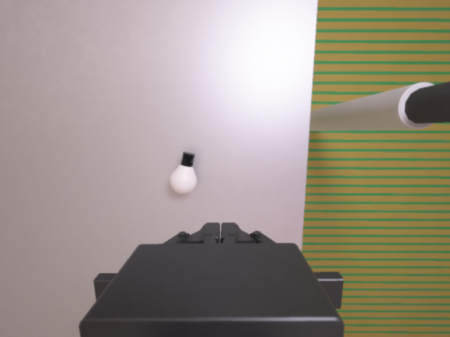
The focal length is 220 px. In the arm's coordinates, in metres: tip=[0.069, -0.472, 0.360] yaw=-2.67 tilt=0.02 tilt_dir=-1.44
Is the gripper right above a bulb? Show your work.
Bulb: pixel (184, 175)
Spot straight below the gripper: (223, 166)
Gap right in the image ~ -0.076 m
Gap up in the image ~ -0.007 m
Image right, in the arm's axes = (cos(yaw), sin(yaw)) = (cos(-2.67), sin(-2.67)) = (-0.891, -0.454)
Image up, in the arm's axes = (-sin(yaw), cos(yaw)) = (0.454, -0.891)
Move = gap right * image right + gap up * image up = -0.076 * (-0.891, -0.454) + (-0.007) * (0.454, -0.891) = (0.065, 0.041) m
Goal = tip + move = (0.069, -0.472) + (0.065, 0.041) = (0.134, -0.431) m
Distance to move = sqrt(0.065**2 + 0.041**2) = 0.077 m
Lined up (within 0.02 m)? 0.077 >= 0.02, so no
